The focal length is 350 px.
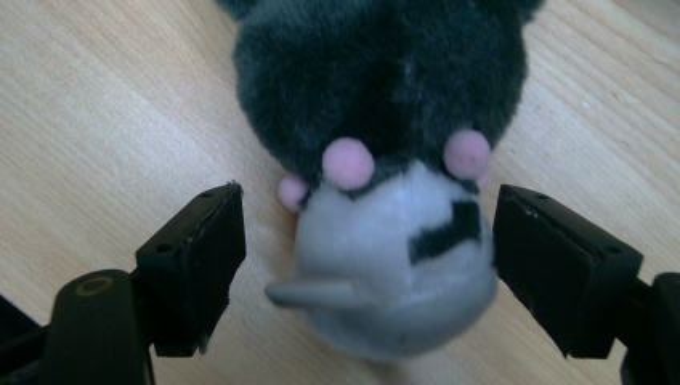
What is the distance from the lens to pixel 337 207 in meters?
0.07

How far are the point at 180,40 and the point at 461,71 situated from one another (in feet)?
0.31

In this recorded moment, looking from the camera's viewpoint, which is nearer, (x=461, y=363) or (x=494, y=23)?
(x=494, y=23)

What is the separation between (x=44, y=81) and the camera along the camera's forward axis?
0.12 meters

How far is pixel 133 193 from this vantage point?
0.12 meters

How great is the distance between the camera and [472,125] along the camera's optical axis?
0.243 ft

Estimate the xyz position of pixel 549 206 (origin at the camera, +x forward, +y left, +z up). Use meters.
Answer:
(0.077, -0.047, -0.003)

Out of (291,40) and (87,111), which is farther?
(87,111)

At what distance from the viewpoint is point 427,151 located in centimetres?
7.3

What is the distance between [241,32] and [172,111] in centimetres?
5.3

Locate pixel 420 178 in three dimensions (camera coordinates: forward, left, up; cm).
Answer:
(7.3, -1.7, 0.3)

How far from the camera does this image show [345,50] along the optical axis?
0.225 feet

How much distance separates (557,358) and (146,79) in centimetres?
17.5

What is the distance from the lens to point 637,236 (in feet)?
0.39

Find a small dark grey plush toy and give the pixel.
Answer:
[385, 103]

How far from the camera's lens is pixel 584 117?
0.12 meters

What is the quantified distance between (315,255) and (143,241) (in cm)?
8.4
